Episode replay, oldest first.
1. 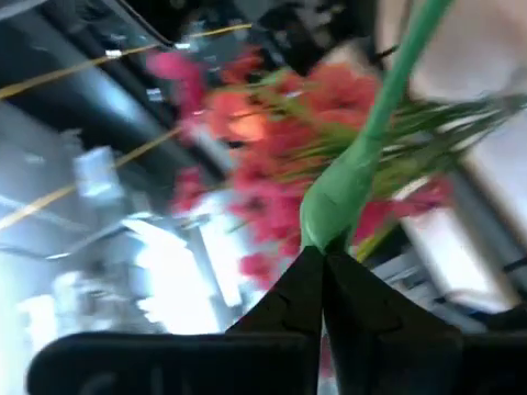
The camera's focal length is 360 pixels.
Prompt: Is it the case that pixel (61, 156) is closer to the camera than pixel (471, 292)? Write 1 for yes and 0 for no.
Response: 0

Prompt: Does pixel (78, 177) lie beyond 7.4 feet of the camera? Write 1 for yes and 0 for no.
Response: 1

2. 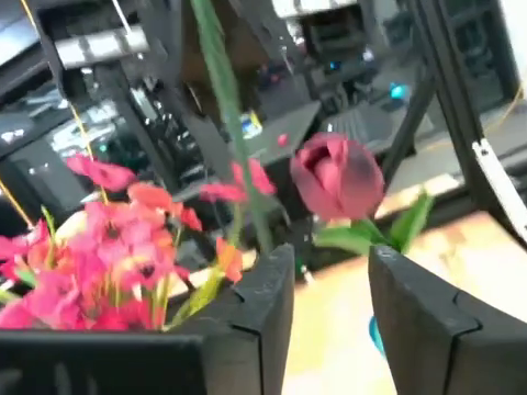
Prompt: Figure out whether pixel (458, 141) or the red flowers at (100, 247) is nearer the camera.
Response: the red flowers at (100, 247)

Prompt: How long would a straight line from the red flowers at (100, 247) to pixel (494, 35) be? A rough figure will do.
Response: 12 feet

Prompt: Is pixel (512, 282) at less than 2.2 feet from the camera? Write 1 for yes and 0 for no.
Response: 1

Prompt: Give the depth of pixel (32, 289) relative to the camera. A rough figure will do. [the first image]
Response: 9 feet

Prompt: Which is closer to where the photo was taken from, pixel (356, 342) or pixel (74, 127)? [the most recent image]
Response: pixel (356, 342)

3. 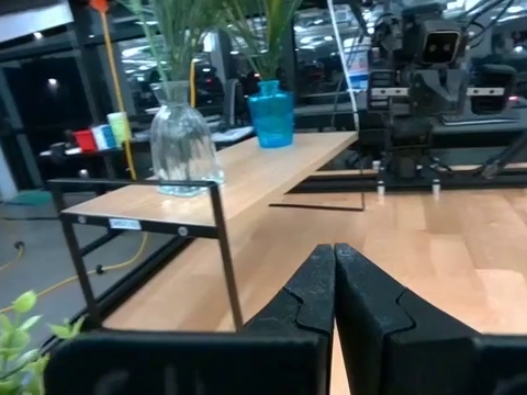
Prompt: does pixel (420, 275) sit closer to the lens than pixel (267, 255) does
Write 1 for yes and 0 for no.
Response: 1

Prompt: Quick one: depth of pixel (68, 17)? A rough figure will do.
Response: 12 feet

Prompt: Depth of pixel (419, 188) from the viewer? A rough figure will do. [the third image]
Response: 2 feet

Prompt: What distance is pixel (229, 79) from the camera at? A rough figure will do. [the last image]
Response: 11 feet

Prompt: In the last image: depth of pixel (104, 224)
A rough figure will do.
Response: 1 foot

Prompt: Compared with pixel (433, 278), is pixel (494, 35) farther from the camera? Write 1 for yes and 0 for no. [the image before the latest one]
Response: 1

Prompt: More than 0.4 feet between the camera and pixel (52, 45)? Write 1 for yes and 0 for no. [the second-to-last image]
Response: 1

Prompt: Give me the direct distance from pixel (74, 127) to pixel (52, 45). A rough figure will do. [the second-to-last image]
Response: 13 feet

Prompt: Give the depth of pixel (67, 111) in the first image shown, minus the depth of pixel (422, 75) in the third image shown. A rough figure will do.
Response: 10 feet

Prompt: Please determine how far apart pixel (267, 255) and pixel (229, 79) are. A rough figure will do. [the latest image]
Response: 10 feet

